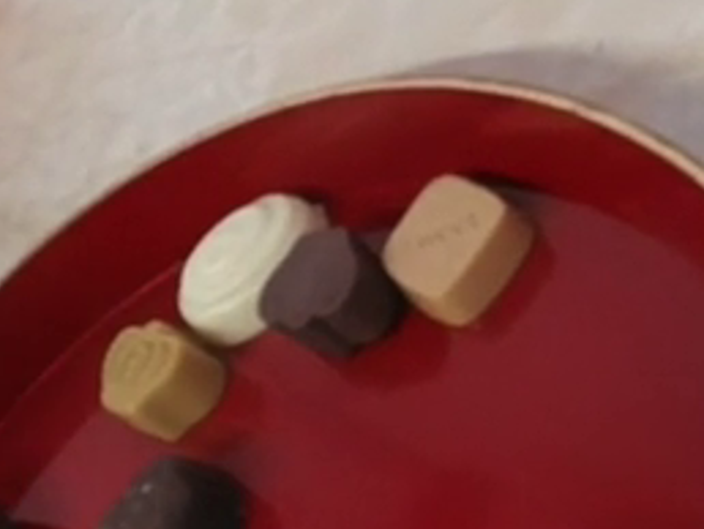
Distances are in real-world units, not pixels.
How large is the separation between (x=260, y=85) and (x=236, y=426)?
0.338ft

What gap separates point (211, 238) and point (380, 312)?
0.052 m

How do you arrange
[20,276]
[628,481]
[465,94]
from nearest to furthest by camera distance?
[628,481]
[465,94]
[20,276]

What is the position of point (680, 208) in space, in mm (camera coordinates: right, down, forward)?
(54, -9, 227)

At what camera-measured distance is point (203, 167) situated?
0.314 meters

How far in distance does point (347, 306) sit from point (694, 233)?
2.77 inches

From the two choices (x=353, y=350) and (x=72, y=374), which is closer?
(x=353, y=350)

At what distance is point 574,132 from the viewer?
0.799ft

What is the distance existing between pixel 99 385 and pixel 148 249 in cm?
3.6

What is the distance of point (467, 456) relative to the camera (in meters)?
0.249

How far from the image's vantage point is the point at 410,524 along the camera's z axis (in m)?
0.250

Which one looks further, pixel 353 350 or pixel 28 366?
pixel 28 366

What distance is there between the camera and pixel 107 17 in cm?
43.4

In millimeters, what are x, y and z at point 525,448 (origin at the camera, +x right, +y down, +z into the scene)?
(30, 32, 242)

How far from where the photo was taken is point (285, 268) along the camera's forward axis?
0.282 metres

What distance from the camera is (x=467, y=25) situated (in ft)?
1.034

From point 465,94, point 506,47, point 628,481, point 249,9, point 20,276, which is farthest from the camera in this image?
point 249,9

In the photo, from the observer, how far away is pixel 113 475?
31.4cm

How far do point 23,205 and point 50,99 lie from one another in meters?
0.041

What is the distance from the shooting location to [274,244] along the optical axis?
0.966ft

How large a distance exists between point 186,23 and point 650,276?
19.9 cm

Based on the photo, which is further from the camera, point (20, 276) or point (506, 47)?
point (20, 276)

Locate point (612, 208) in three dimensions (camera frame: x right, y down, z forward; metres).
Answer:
(0.047, -0.010, 0.252)
